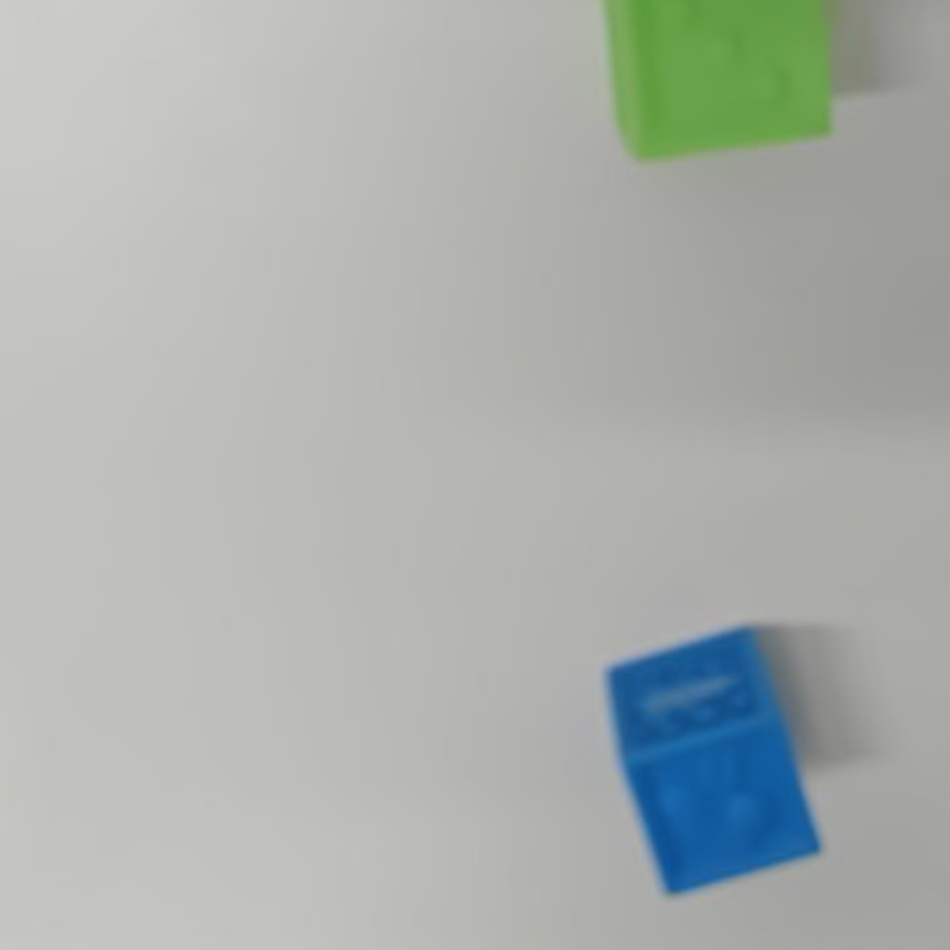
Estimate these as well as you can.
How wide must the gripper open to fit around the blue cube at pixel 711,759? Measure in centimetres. 5.4cm.
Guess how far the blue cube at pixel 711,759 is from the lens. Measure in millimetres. 422mm.
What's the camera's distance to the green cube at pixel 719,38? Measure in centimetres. 36.1cm.
